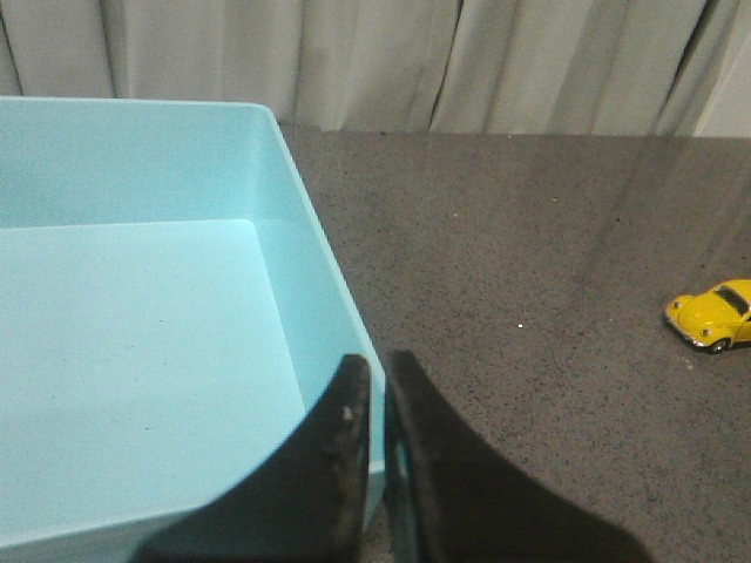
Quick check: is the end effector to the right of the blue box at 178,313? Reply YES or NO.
YES
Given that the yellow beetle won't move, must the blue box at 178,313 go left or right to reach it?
right
